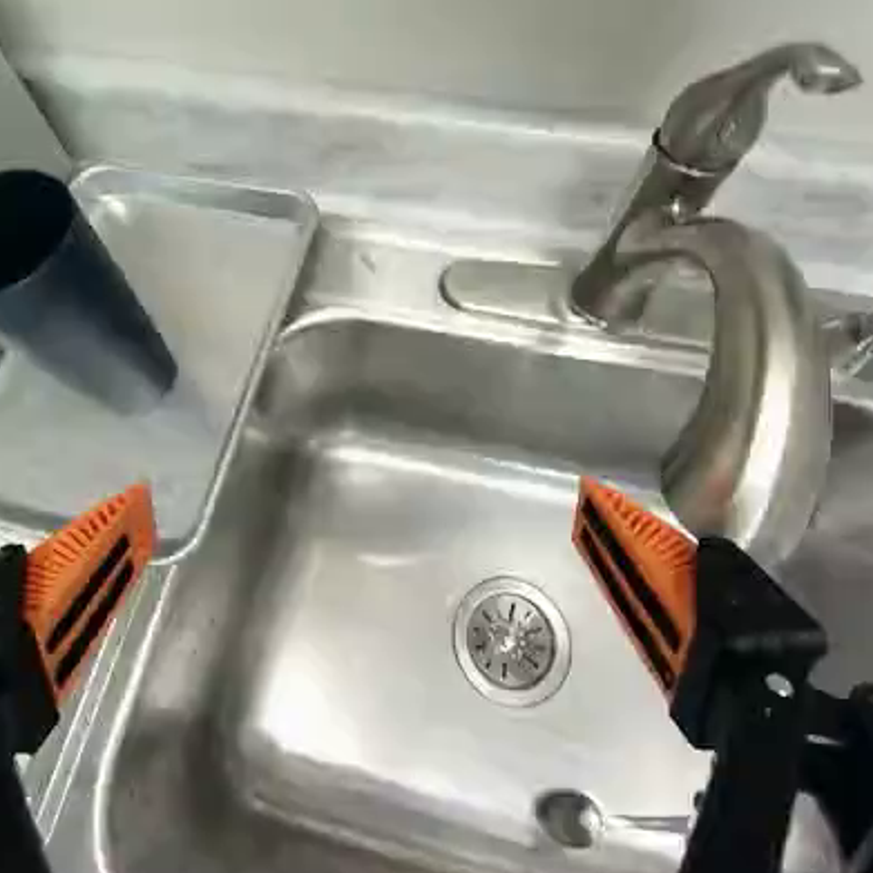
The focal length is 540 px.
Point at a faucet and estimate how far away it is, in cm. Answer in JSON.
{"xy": [764, 407], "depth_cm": 18.5}
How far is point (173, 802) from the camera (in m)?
0.35
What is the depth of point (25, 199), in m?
0.30
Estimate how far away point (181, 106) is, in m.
0.45
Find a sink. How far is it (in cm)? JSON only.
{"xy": [340, 711], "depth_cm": 49.4}
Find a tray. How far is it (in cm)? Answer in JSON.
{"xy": [210, 262], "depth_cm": 46.8}
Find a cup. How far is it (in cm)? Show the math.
Location: (97, 315)
Opposite edges: (18, 348), (92, 232)
Size in the image = √((92 − 18)² + (348 − 232)²) = 138 px
Real size ≈ 7.6 cm
Depth = focal length × real size / size in the image = 540 × 7.6 / 138 = 29.7 cm
